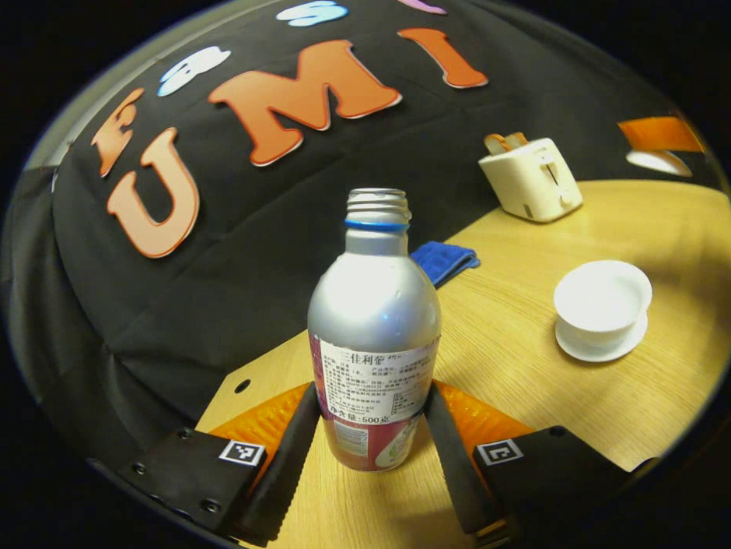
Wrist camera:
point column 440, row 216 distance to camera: 568 mm.
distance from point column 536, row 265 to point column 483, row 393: 237 mm.
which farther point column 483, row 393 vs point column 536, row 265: Point column 536, row 265.
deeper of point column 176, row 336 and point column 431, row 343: Point column 176, row 336.
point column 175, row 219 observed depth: 454 mm.
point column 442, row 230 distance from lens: 583 mm.
